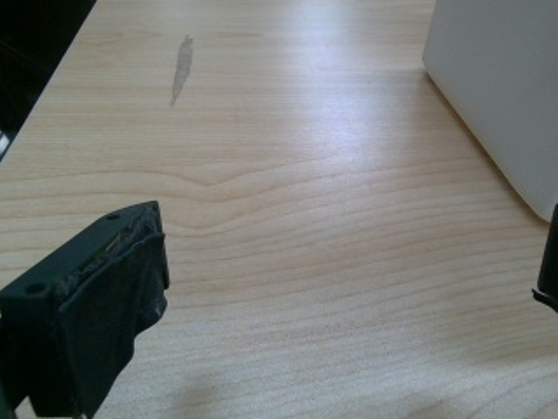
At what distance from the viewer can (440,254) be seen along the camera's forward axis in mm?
148

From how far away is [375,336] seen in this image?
125mm

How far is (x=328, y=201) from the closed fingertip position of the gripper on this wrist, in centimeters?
5.7

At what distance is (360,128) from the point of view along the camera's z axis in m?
0.206

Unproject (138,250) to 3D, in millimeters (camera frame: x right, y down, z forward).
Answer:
(-27, 8, 77)

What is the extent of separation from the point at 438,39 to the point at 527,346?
187mm

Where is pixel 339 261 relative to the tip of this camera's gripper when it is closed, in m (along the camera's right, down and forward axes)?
(0.003, 0.018, 0.035)

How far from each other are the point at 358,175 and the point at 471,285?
0.071 metres

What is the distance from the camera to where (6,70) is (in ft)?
3.044

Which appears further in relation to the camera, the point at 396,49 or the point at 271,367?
the point at 396,49

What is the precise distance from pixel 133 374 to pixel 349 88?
0.634 ft

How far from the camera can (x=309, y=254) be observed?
147mm

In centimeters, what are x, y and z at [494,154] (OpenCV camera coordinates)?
(11.0, -2.8, 18.3)

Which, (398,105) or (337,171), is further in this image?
(398,105)

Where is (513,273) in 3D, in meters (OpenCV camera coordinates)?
(0.093, 0.025, 0.142)

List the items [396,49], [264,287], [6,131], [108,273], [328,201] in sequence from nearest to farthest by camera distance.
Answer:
[108,273]
[264,287]
[328,201]
[396,49]
[6,131]

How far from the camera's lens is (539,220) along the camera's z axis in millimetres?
161

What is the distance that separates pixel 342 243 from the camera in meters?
0.151

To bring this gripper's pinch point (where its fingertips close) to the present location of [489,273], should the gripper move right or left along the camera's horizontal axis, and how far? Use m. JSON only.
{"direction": "right", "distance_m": 0.063}

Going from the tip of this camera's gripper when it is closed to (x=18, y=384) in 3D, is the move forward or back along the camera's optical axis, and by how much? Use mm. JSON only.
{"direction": "back", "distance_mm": 52}

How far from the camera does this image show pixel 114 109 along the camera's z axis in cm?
21.2

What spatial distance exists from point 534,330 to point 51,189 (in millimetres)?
198

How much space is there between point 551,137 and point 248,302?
137 mm

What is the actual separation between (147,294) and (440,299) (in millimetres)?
102

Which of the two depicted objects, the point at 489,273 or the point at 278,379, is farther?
the point at 489,273

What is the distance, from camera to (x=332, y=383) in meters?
0.115

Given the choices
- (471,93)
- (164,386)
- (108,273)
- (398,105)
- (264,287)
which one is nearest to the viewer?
(108,273)
